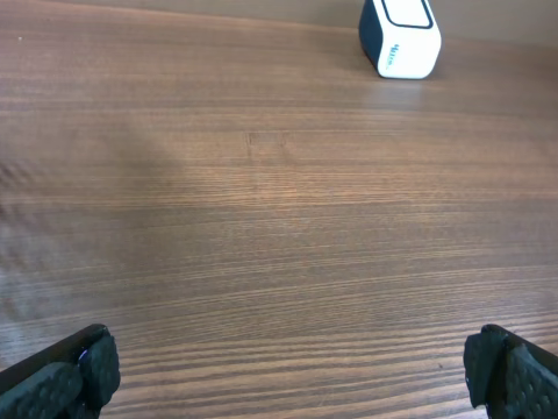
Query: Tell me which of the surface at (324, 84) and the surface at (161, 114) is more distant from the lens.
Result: The surface at (324, 84)
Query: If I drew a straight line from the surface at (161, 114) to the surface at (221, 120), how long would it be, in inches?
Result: 2.4 inches
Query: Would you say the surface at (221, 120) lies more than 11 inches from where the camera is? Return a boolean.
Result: True
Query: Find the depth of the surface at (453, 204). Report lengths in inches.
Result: 14.5 inches
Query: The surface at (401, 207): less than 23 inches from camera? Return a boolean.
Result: True
